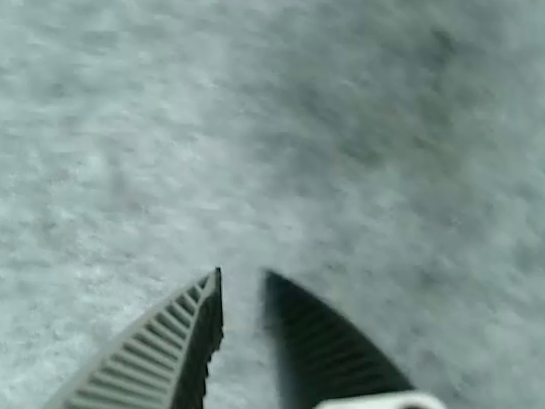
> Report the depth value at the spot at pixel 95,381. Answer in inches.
It's about 3.3 inches away.
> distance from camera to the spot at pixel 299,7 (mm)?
About 143 millimetres from the camera.
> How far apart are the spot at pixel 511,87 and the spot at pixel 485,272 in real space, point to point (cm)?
They're about 6.5 centimetres apart.
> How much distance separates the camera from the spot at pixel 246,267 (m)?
Around 0.167 metres.
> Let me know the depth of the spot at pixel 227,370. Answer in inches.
Looks like 7.3 inches.
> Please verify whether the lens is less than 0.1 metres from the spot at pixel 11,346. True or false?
False
